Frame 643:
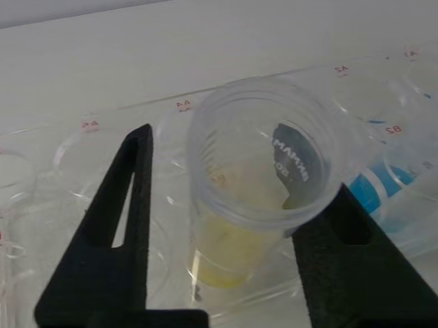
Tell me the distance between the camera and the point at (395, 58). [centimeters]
28.9
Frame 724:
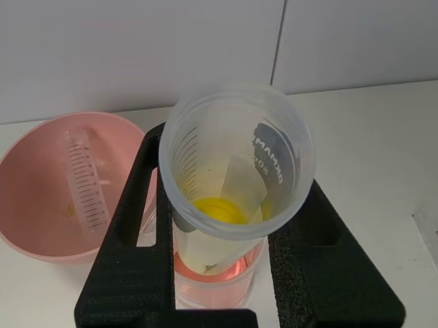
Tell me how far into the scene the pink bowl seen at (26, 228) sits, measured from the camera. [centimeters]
32.1
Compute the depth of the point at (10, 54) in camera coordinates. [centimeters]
34.7
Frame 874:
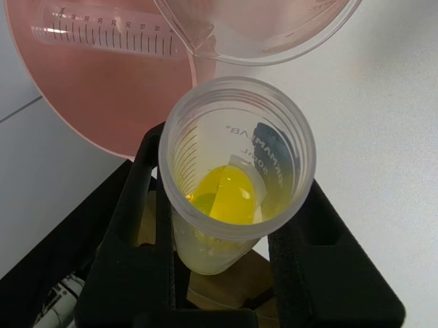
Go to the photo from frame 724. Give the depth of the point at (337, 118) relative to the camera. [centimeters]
44.2
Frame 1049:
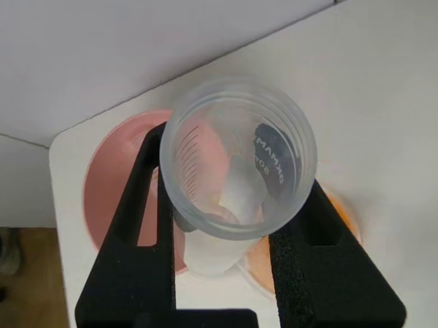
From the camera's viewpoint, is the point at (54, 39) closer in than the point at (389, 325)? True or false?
False.
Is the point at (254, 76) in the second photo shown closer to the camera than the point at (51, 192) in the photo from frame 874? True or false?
True.
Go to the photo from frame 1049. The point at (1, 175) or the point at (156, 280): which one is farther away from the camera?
point at (1, 175)
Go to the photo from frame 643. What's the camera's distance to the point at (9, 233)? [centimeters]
18.3
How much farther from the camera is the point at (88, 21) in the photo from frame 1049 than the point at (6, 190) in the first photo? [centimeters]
9.1
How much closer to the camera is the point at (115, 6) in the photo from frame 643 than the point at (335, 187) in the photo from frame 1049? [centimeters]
5.0
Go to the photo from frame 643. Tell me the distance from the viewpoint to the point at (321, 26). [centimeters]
30.6
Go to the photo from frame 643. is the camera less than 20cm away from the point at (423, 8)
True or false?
False.
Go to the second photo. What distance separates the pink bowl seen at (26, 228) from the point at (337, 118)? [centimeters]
35.9
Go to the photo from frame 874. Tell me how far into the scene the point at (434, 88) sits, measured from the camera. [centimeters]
21.2
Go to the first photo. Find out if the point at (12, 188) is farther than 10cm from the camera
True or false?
True.
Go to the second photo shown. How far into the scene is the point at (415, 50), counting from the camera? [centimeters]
43.3
